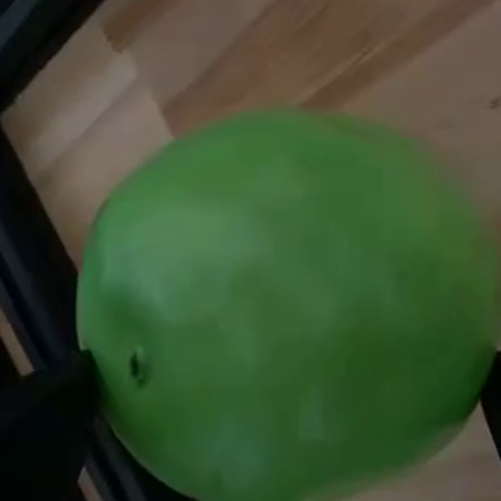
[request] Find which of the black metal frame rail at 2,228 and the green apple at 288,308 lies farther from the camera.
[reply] The black metal frame rail is deeper.
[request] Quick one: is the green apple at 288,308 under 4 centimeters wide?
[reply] No.
